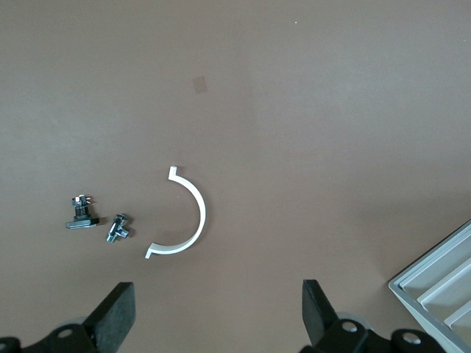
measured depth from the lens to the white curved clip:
579 mm
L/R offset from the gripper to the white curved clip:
Left 156 mm
